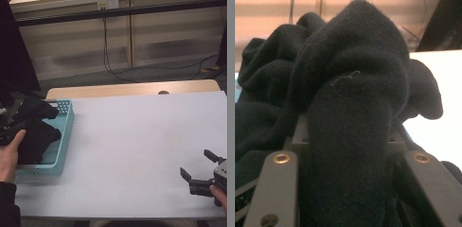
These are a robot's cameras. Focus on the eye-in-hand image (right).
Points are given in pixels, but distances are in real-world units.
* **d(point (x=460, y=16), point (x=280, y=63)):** 1.64 m.
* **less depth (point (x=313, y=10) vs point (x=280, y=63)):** Point (x=280, y=63).
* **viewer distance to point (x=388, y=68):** 0.08 m.
